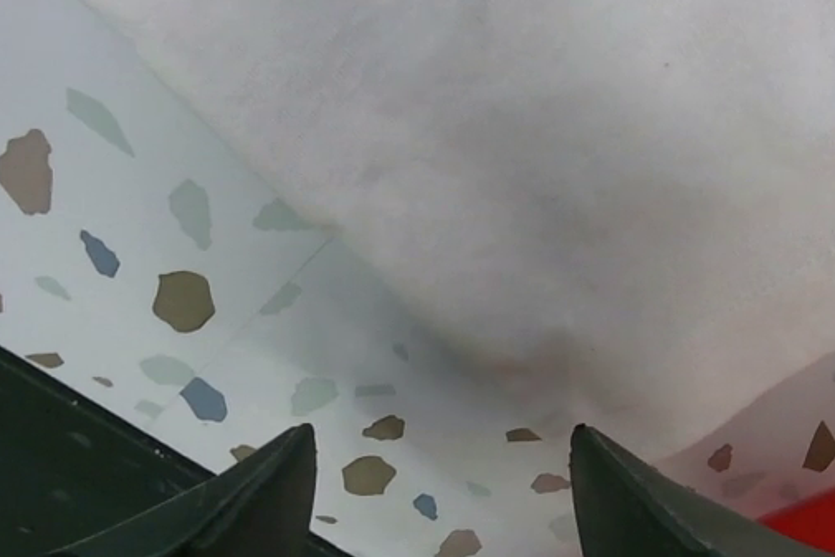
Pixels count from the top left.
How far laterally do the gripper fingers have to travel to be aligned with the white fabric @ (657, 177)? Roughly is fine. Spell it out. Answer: four centimetres to the right
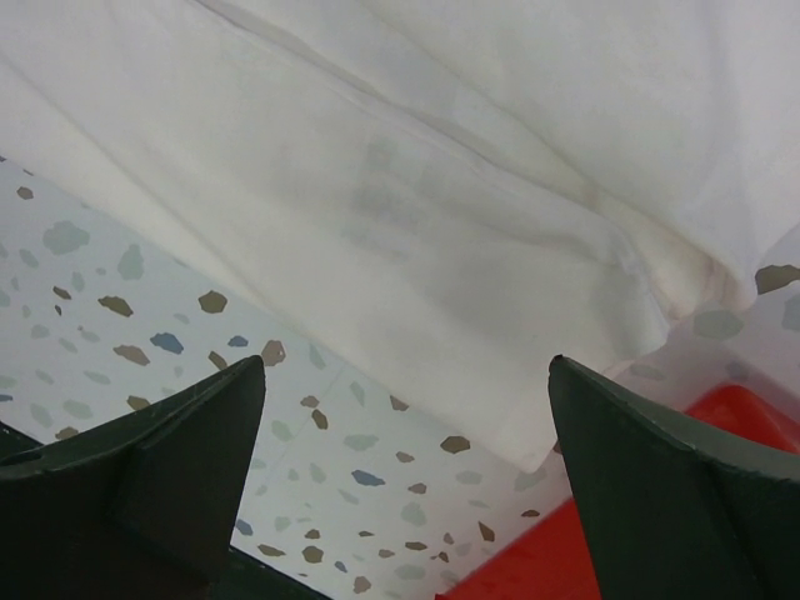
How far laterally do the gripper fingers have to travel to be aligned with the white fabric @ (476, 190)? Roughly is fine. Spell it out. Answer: three centimetres to the right
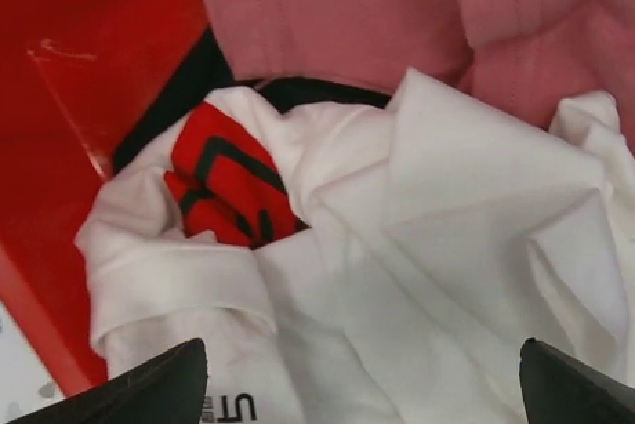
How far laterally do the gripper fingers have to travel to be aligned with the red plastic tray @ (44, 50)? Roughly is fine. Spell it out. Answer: thirteen centimetres to the left
